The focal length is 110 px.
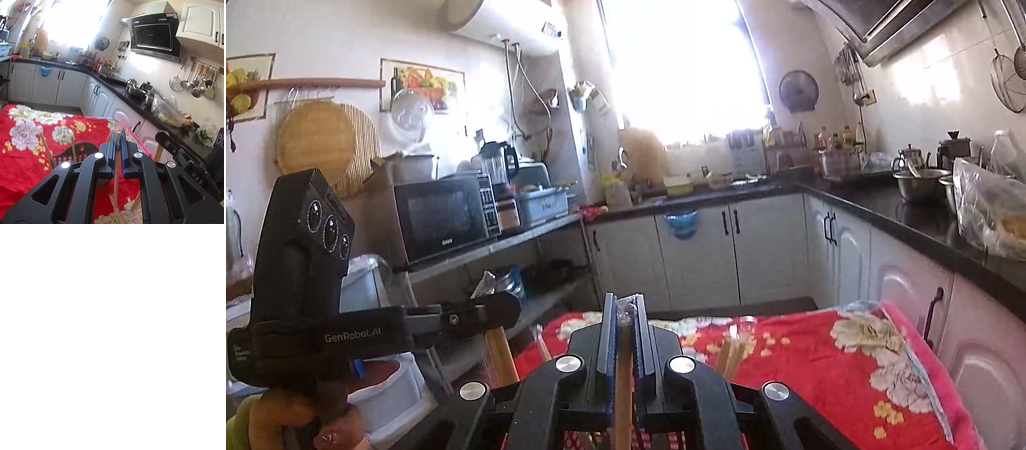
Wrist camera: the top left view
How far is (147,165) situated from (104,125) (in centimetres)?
57.4

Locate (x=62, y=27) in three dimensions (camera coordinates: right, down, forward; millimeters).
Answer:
(-956, -1568, 1362)

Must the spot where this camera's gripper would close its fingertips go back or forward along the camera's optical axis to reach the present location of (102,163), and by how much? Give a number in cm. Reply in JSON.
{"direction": "back", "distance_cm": 5.5}

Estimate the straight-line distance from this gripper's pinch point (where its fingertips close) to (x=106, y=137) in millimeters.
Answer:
436

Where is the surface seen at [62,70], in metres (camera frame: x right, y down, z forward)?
(-0.709, -0.585, 1.312)

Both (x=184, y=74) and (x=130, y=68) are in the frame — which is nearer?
(x=184, y=74)

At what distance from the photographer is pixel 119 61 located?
1.858 metres

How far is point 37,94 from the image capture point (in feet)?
4.226

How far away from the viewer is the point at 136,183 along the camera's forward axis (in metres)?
0.338

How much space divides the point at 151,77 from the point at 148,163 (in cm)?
140.6

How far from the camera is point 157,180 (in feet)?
0.163

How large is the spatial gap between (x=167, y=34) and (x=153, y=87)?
70.7 centimetres

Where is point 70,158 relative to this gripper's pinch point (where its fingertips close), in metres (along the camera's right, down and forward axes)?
(-0.115, 0.089, 0.116)

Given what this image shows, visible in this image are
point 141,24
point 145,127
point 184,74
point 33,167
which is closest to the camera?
point 33,167

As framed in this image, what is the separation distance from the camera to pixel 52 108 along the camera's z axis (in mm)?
1490

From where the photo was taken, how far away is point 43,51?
1320mm

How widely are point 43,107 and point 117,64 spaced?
57.18 inches

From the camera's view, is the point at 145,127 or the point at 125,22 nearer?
the point at 145,127

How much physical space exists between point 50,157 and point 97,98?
1.098 m

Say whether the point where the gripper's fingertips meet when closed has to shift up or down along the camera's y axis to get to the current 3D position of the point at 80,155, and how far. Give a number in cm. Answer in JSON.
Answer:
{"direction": "down", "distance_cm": 8.8}

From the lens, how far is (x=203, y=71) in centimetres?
71.9

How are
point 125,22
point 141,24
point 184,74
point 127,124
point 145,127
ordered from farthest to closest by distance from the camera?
point 125,22
point 141,24
point 184,74
point 127,124
point 145,127

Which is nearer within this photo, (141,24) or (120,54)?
(141,24)

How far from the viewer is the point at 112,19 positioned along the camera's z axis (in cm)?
162.6

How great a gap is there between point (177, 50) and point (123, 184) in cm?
125.2

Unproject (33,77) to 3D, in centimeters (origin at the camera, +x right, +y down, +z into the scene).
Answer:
(-110.6, -47.2, 112.5)

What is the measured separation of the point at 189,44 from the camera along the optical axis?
0.672 m
